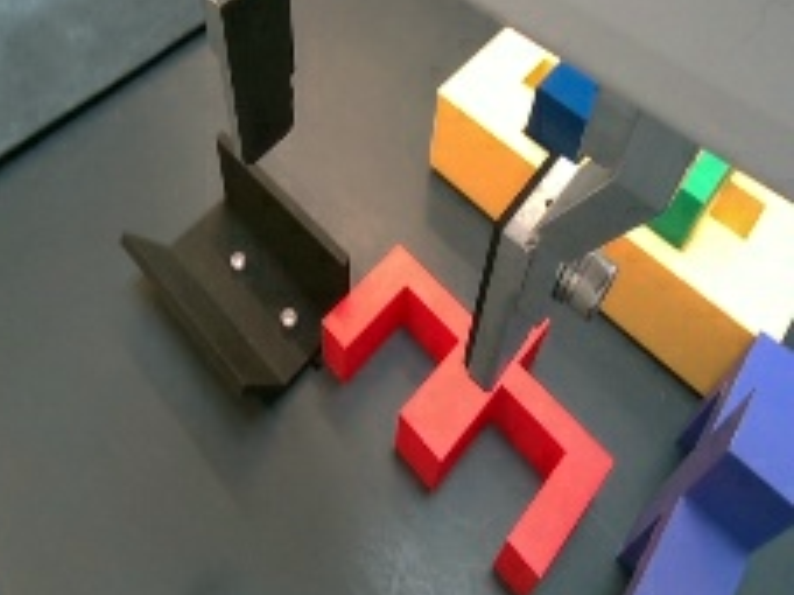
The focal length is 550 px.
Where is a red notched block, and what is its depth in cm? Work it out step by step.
Location: (459, 393)
Opposite edges: (407, 465), (534, 360)
Apparent size = √((534 - 407)² + (465 - 360)²) = 165 px
True size ≈ 9.7 cm
Depth = focal length · true size / apparent size = 550 · 9.7 / 165 = 32.3 cm
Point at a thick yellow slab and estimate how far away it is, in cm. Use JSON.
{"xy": [491, 141], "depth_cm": 36.2}
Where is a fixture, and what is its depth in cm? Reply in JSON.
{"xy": [243, 295], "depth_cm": 36.1}
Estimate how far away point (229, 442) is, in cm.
32.3
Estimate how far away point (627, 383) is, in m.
0.34
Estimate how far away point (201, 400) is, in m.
0.33
